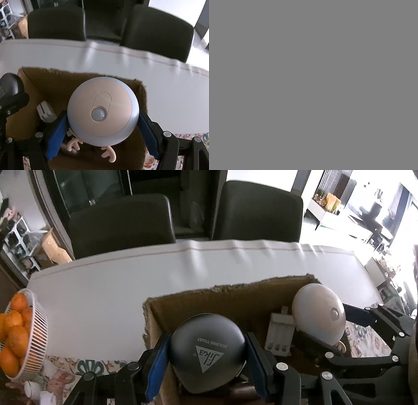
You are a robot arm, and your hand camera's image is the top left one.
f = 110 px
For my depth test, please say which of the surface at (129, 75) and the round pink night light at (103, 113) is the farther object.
The surface at (129, 75).
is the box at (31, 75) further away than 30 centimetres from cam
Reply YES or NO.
NO.
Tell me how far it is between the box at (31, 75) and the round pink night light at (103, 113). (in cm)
18.3 centimetres.
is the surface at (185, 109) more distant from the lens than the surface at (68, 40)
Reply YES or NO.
NO.
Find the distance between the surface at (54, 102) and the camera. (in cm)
29.2 centimetres.
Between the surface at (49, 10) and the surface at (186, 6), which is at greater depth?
The surface at (186, 6).
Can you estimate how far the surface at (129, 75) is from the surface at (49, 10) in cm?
47.0 centimetres.
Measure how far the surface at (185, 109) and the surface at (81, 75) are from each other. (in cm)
33.9 centimetres.
